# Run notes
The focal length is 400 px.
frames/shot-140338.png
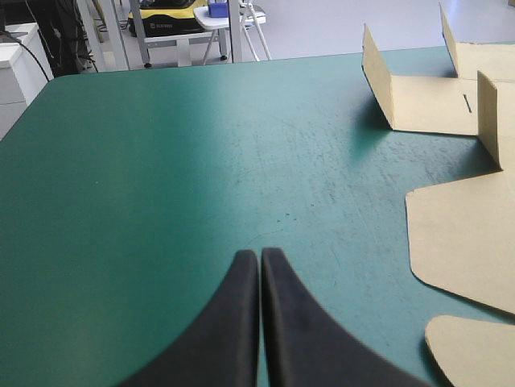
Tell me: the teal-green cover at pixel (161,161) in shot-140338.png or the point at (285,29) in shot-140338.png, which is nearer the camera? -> The teal-green cover at pixel (161,161) in shot-140338.png.
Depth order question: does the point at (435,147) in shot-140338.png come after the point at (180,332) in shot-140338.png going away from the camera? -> Yes.
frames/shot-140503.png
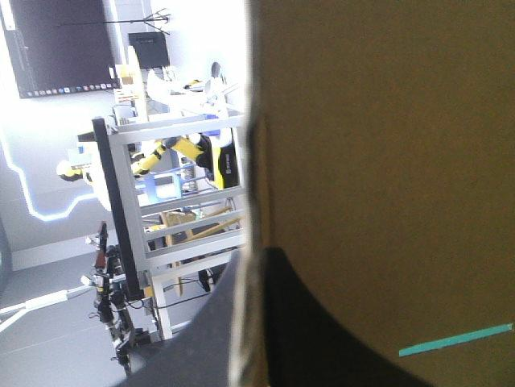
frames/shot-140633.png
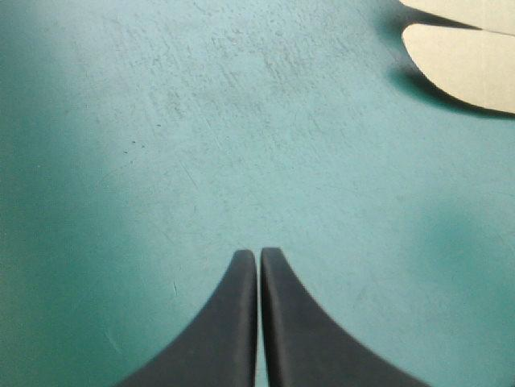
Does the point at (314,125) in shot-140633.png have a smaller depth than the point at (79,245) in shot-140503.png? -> Yes.
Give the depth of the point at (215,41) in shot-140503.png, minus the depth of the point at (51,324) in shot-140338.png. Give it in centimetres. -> 260.6 cm.
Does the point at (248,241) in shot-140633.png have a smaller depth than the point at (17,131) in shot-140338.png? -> Yes.
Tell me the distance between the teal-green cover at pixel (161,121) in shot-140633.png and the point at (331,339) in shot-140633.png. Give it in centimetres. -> About 35.0 cm.
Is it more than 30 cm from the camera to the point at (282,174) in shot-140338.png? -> Yes.
